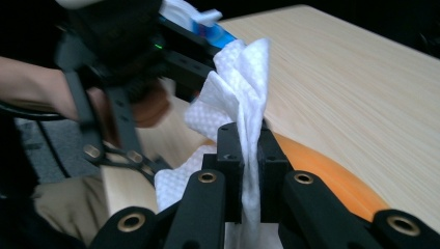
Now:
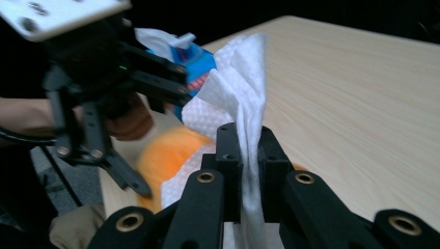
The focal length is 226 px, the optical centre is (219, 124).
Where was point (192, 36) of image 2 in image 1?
[218, 14]
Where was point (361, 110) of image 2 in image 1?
[376, 122]
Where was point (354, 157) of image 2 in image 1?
[367, 170]
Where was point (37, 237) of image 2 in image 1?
[22, 205]
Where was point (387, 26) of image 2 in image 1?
[391, 32]
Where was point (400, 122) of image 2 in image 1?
[413, 141]
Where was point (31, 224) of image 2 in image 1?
[12, 188]
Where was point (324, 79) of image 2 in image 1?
[340, 82]
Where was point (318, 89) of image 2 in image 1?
[334, 92]
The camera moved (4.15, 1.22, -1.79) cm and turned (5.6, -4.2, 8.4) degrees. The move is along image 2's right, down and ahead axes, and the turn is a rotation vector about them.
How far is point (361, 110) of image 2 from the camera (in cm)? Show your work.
In image 1: (376, 122)
Lens distortion: small
Corrected for the turn = (376, 122) rotated by (-5.6, 4.2, -8.4) degrees = (401, 119)
Shift in x = 401 - 361 = 40 px
Pixels from centre = 401 - 219 = 182 px
Depth = (focal length · move right - pixels from centre · move ahead) / shift = (226 · 4.15 - 182 · (-1.79)) / 40 = (937.9 - (-325.78)) / 40 = 1263.68 / 40 = 31.6 cm
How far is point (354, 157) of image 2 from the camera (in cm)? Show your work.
In image 1: (367, 170)
Lens distortion: small
Corrected for the turn = (367, 170) rotated by (-5.6, 4.2, -8.4) degrees = (403, 171)
Shift in x = 403 - 354 = 49 px
Pixels from centre = 403 - 219 = 184 px
Depth = (focal length · move right - pixels from centre · move ahead) / shift = (226 · 4.15 - 184 · (-1.79)) / 49 = (937.9 - (-329.36)) / 49 = 1267.26 / 49 = 25.9 cm
